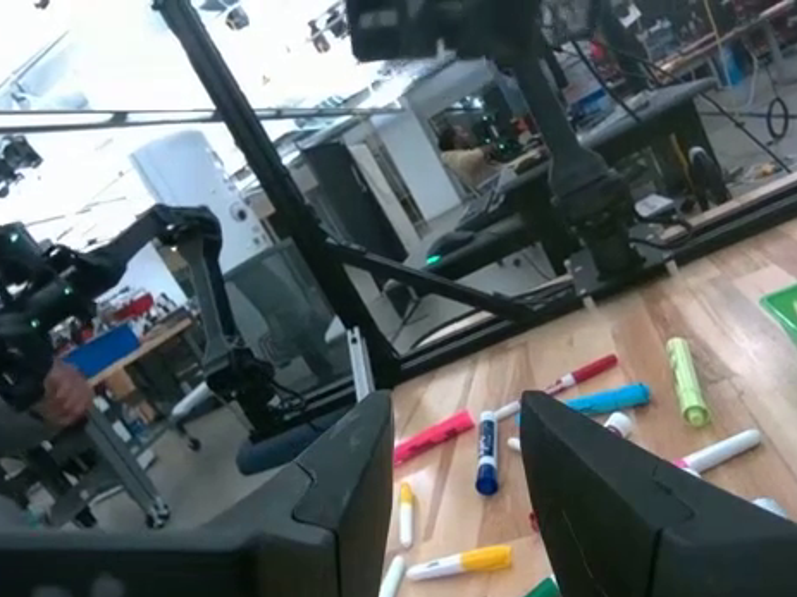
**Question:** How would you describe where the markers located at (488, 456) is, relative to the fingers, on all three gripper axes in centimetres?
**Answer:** right by 6.2 centimeters, down by 23.1 centimeters, forward by 31.6 centimeters

